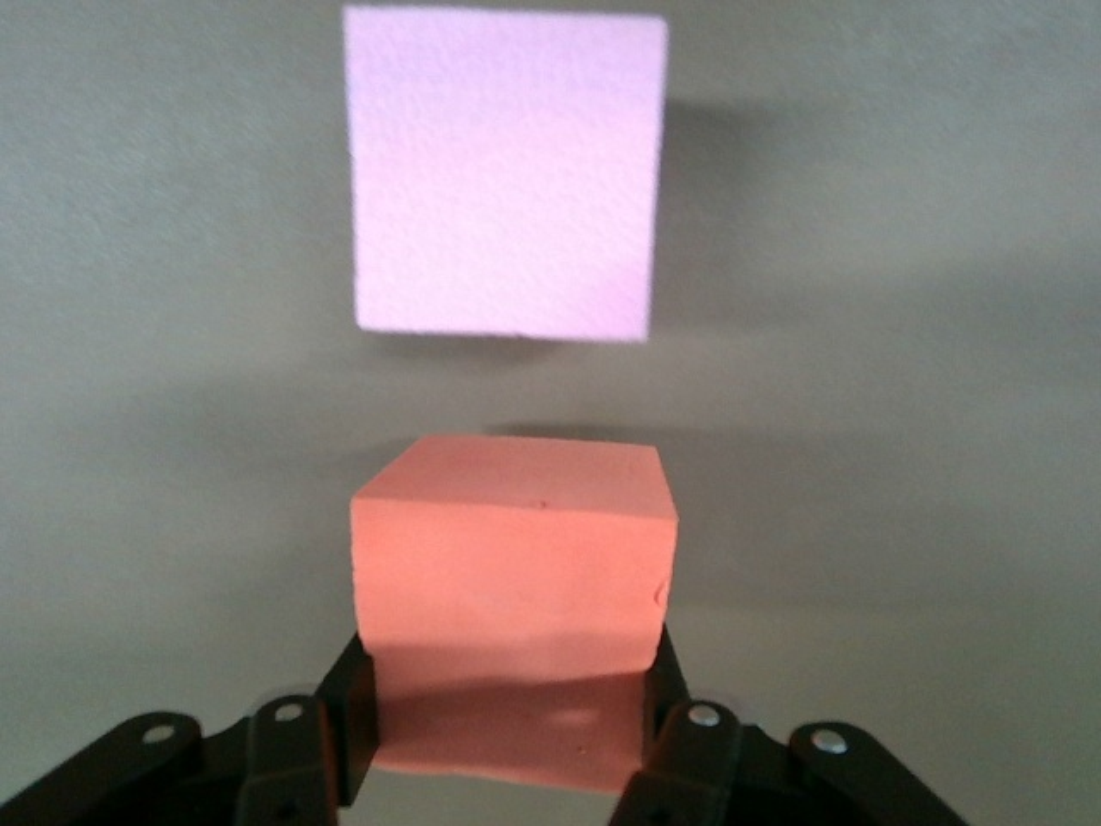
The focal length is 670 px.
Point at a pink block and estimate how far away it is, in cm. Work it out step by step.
Location: (506, 128)
Endpoints: (352, 167), (657, 179)
Size in pixels = sqrt((657 - 352)**2 + (179 - 167)**2) = 305 px
Actual size ~ 5.8 cm
Depth = focal length * actual size / size in pixels = 670 * 5.8 / 305 = 12.7 cm
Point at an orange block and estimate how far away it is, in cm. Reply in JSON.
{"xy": [513, 558], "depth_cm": 12.0}
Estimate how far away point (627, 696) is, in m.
0.126
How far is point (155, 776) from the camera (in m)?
0.098
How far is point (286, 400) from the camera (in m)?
0.202
